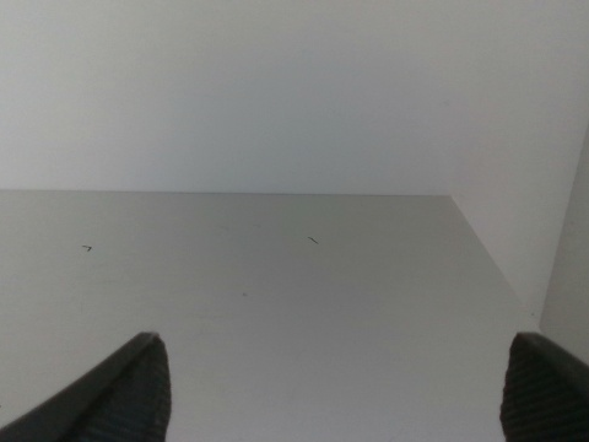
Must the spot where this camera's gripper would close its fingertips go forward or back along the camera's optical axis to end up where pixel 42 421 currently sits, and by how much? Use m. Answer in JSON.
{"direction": "back", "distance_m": 0.036}

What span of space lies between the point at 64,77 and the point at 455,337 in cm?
48.8

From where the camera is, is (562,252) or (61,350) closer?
(61,350)

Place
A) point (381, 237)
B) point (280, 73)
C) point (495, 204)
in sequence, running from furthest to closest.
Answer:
point (495, 204)
point (280, 73)
point (381, 237)

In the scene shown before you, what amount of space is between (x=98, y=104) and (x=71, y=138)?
53 millimetres

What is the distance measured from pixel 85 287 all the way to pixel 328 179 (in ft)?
1.031

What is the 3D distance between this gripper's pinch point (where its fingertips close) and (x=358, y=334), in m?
0.313

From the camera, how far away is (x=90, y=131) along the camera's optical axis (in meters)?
0.646

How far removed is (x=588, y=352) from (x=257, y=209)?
1.380 feet

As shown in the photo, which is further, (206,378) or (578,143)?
(578,143)

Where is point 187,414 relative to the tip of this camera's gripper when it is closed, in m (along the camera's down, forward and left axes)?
(0.088, 0.230, 0.077)

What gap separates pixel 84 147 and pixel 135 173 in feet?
0.208

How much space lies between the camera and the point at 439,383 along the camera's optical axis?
37.8 centimetres

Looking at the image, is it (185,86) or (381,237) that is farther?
(185,86)

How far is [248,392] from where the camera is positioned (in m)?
0.366

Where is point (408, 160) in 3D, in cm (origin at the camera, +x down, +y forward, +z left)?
(-7.3, 66.4, -13.7)

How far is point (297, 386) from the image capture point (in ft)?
1.223

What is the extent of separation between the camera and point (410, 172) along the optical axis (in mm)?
671

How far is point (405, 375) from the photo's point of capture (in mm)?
385

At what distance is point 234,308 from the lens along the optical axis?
45.1 centimetres

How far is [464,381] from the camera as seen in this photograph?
1.249 feet

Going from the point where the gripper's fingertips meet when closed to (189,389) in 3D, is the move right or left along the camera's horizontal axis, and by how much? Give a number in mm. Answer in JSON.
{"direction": "left", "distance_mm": 79}

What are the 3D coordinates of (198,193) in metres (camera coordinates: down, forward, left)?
(-0.033, 0.665, 0.115)

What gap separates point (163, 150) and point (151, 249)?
0.538 feet

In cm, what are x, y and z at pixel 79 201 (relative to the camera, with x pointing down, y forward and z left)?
(-2.1, 63.0, 24.0)

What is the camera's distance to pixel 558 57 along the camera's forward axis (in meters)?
0.610

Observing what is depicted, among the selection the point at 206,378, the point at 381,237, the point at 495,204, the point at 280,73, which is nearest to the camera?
the point at 206,378
